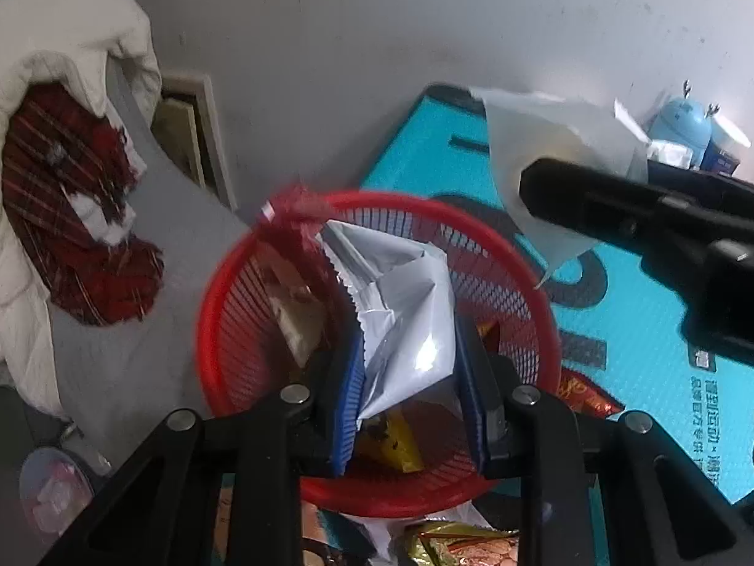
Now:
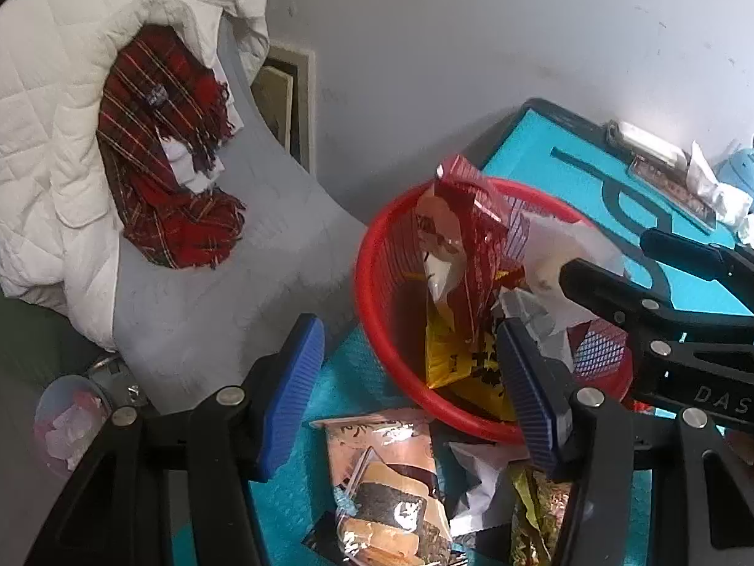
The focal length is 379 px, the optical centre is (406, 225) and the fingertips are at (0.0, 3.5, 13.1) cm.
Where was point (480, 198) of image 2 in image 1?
[319, 230]
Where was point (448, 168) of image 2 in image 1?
[281, 204]
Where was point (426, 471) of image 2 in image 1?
[318, 542]
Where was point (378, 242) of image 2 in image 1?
[215, 303]
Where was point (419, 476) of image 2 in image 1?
[312, 547]
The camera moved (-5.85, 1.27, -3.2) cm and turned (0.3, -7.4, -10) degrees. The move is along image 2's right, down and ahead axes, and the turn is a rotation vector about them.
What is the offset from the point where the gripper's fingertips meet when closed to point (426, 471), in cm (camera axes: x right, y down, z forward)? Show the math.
Match in image 1: (318, 542)
Lens distortion: too large to triangulate
Depth ≈ 16.0 cm
Right of the camera ≈ 1.0 cm
Down from the camera ≈ 12.2 cm
Offset = (right, down, depth) - fingertips = (1.0, 12.2, 16.0) - (0.0, 3.5, 13.1) = (1.0, 8.7, 2.9) cm
Would closing now pinch that exact spot? no
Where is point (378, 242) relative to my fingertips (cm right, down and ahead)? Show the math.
Match in image 1: (215, 303)
Lens distortion: too large to triangulate
Depth ≈ 20.9 cm
Right of the camera = (x - centre x) * depth / focal length = (378 - 406) * 20.9 / 379 = -1.5 cm
Down from the camera = (y - centre y) * depth / focal length = (242 - 225) * 20.9 / 379 = 0.9 cm
Offset = (right, down, depth) - fingertips = (-1.5, 0.9, 20.9) - (0.0, 3.5, 13.1) = (-1.5, -2.6, 7.8) cm
Would closing now pinch that exact spot? no
